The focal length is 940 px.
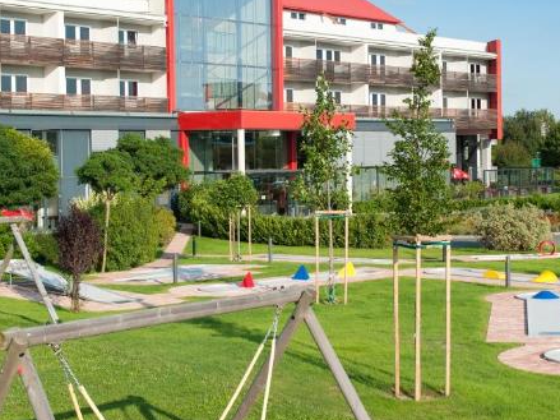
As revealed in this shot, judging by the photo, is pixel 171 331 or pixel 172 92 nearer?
pixel 171 331

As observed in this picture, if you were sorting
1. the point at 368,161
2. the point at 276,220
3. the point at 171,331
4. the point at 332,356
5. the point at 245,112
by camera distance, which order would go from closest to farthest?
1. the point at 332,356
2. the point at 171,331
3. the point at 276,220
4. the point at 245,112
5. the point at 368,161

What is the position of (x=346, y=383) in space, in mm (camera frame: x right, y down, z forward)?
(597, 1539, 8455)

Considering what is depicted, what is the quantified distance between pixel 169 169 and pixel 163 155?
27.5 inches

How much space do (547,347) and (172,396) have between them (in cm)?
715

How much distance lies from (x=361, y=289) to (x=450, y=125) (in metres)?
39.1

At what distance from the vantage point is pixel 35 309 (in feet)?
71.2

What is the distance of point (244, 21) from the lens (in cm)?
5195

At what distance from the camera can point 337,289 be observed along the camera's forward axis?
24571 mm

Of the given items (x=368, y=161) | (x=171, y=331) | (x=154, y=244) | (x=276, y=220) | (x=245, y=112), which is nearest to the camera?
(x=171, y=331)

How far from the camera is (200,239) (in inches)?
1600

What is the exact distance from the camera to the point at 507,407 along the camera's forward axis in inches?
478

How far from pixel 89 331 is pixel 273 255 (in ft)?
91.5

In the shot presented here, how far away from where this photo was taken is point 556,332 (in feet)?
58.7

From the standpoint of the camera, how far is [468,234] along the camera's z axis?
1656 inches

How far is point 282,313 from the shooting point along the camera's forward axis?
2036 cm

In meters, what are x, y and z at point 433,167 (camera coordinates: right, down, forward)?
(2.32, -0.64, 14.04)

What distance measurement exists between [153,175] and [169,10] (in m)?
11.5

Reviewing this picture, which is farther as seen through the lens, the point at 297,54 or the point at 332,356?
the point at 297,54

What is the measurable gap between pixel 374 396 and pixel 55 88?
3580cm

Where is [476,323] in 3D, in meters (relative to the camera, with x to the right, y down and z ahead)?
(4.05, 2.33, 19.26)

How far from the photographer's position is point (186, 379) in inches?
544

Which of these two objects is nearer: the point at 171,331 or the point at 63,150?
the point at 171,331
